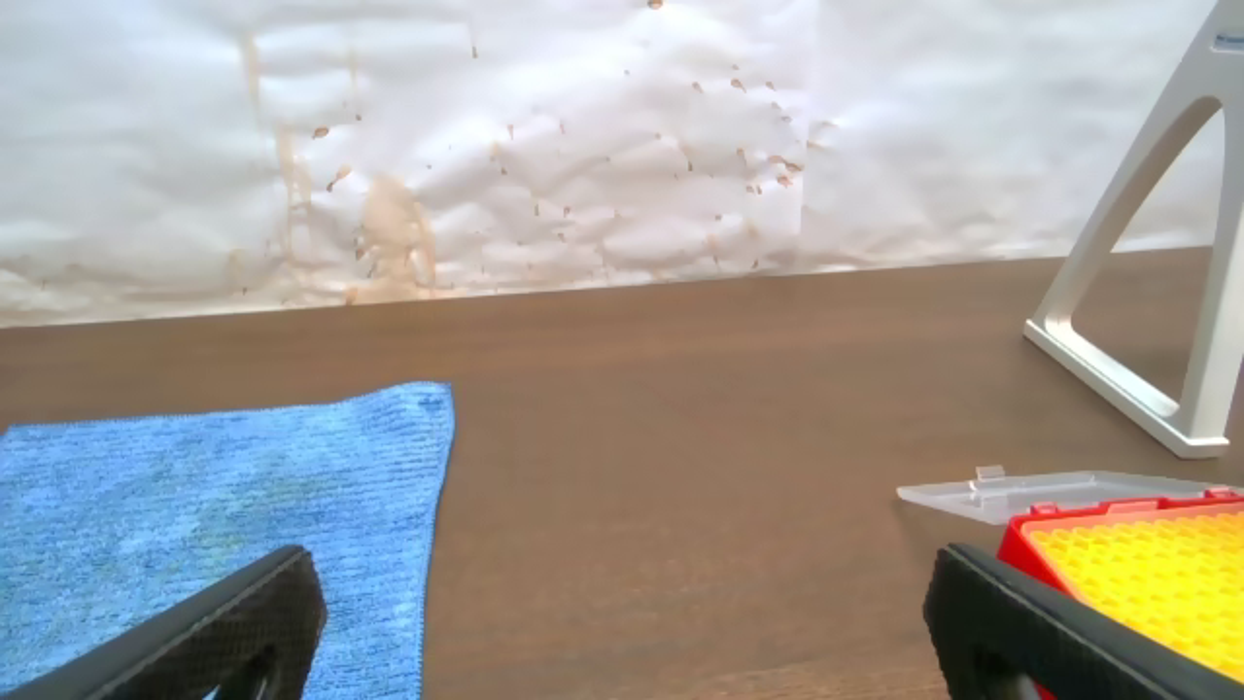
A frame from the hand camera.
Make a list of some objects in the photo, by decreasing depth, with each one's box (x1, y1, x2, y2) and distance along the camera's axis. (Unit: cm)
- white plastic stand: [1024, 0, 1244, 459], 35.4 cm
- blue cloth: [0, 383, 455, 700], 34.3 cm
- red and yellow box: [999, 488, 1244, 682], 23.8 cm

